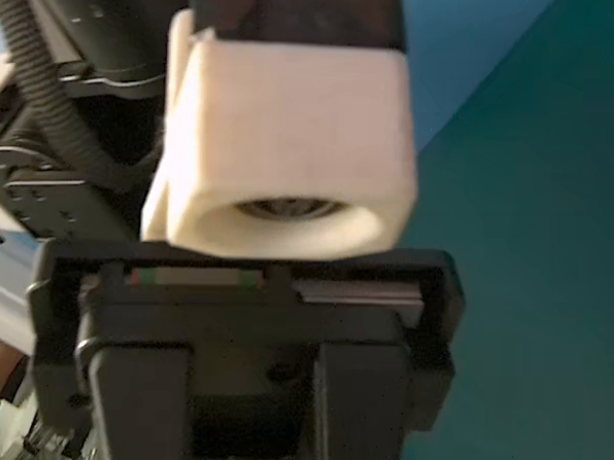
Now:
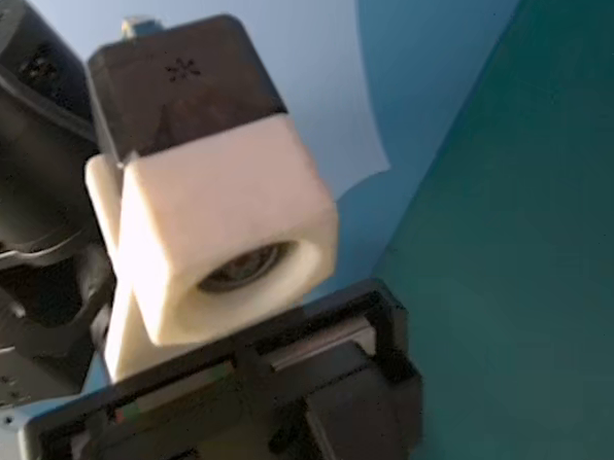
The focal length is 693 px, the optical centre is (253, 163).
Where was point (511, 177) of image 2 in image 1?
[526, 146]
